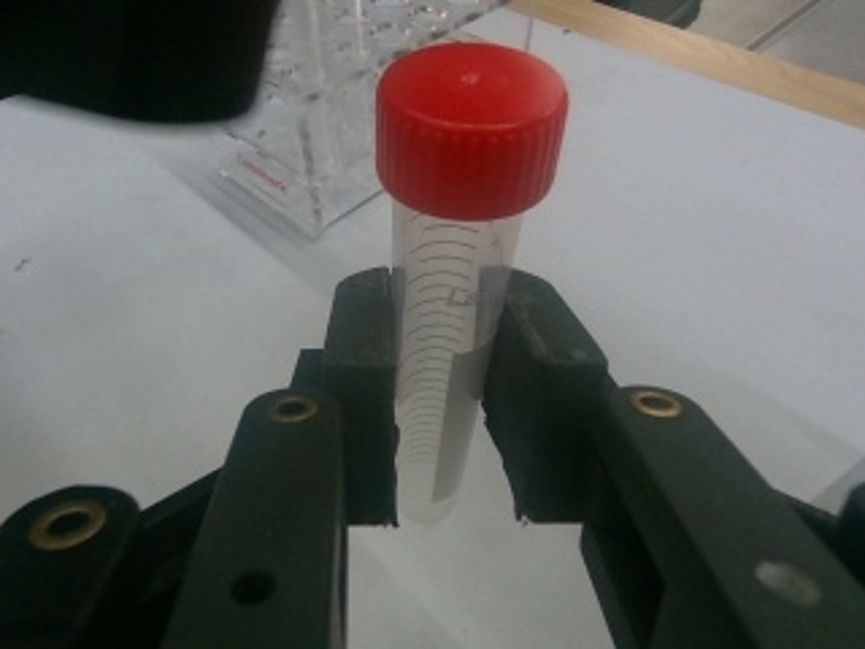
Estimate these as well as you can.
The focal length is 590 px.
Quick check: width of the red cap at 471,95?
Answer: 2.0 cm.
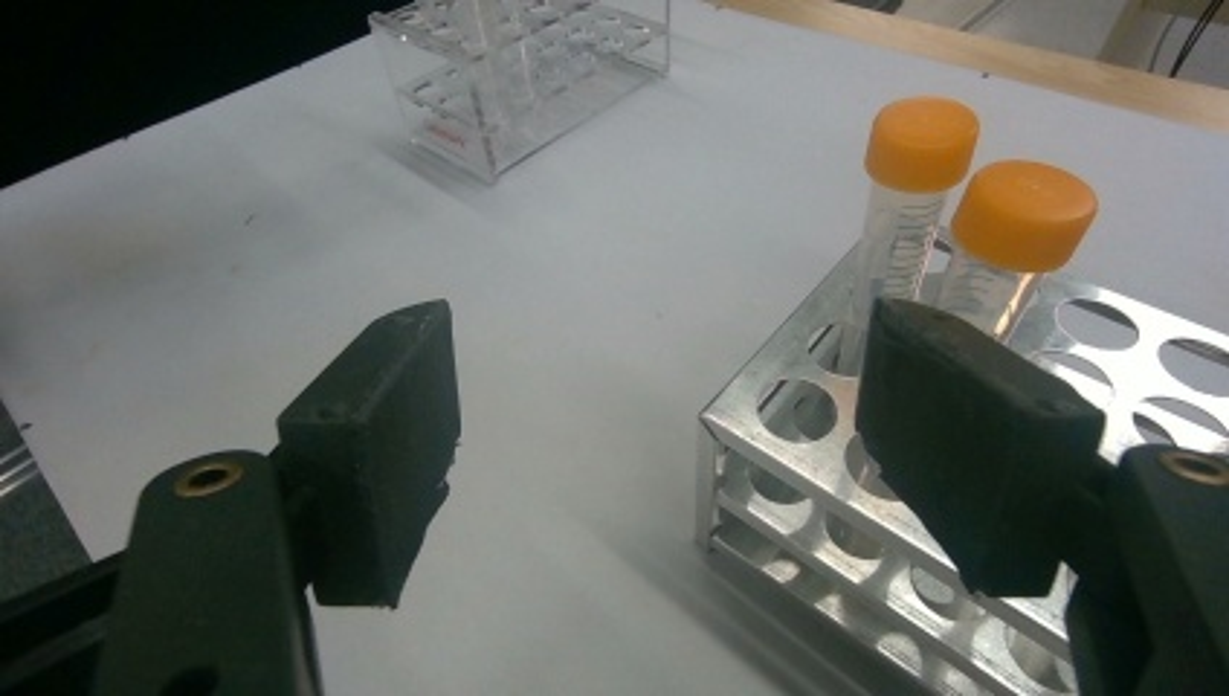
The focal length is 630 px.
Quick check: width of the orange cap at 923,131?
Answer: 1.9 cm.
